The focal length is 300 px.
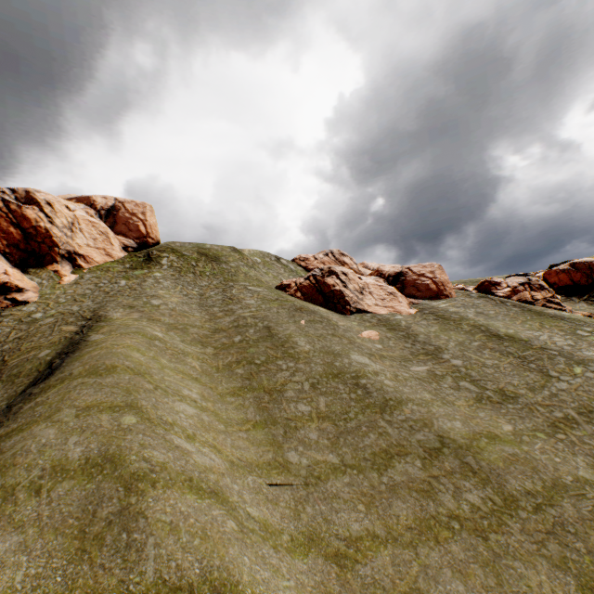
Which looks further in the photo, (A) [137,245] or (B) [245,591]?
(A) [137,245]

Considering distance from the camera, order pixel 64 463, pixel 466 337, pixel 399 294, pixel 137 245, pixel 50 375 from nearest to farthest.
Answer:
pixel 64 463
pixel 50 375
pixel 466 337
pixel 399 294
pixel 137 245

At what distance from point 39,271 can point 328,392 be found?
37.7m

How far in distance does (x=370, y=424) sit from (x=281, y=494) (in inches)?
269

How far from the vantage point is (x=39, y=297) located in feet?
102

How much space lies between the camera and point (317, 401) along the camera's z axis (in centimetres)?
1897

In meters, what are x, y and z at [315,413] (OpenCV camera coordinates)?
(1.09, 7.04, 17.95)

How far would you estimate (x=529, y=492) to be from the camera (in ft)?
44.9

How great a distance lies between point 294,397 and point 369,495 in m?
7.19

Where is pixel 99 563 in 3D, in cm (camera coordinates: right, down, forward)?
(-498, 673, 750)

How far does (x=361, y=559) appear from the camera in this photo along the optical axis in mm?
10711

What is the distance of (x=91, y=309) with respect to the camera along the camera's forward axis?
93.4 ft

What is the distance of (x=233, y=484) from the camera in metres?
11.7

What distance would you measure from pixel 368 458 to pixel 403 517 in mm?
3024

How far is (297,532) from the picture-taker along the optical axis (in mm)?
11227

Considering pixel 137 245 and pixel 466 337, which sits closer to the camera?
pixel 466 337

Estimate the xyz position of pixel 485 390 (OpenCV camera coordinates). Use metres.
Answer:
(13.78, 6.81, 21.67)

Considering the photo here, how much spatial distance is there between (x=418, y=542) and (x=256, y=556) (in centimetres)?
660

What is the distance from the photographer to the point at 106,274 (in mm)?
38219

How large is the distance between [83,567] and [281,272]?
166 ft

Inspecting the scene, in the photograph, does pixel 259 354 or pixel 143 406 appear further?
pixel 259 354

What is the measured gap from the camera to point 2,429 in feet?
39.5

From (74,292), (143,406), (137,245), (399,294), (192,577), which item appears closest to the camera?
(192,577)
